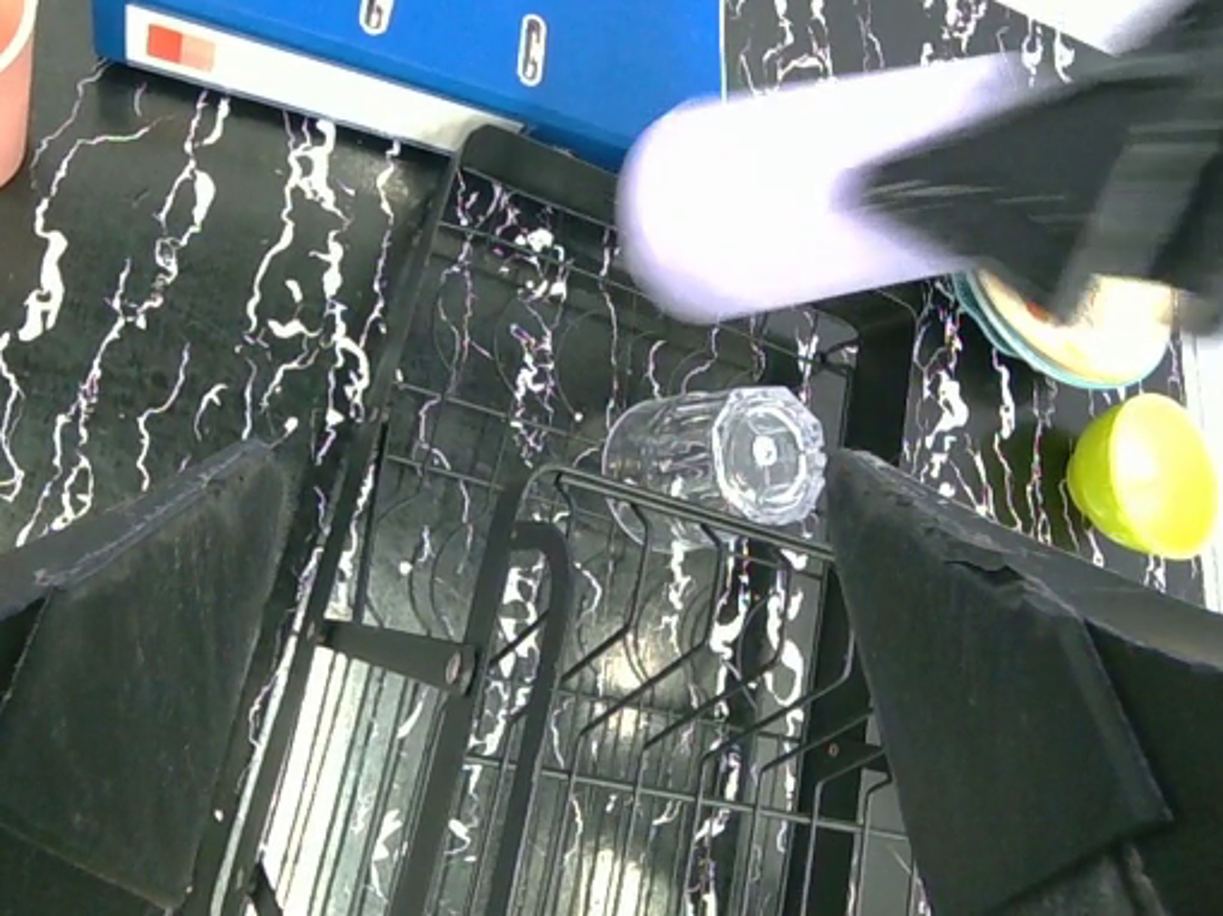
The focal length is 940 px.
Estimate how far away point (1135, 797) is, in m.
0.069
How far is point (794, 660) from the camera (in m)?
0.545
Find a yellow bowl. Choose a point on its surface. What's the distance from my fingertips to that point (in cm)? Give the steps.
Where the fingertips would meet: at (557, 470), depth ≈ 14.9 cm
Yellow bowl: at (1137, 471), depth ≈ 65.9 cm
Forward = object depth - fingertip depth = 65.9 - 14.9 = 51.0 cm
Right of the fingertips ≈ 40.6 cm
Down from the fingertips ≈ 6.7 cm
Straight-line distance = sqrt(forward^2 + right^2 + down^2) = sqrt(51.0^2 + 40.6^2 + 6.7^2) = 65.5 cm
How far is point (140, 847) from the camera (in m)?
0.098
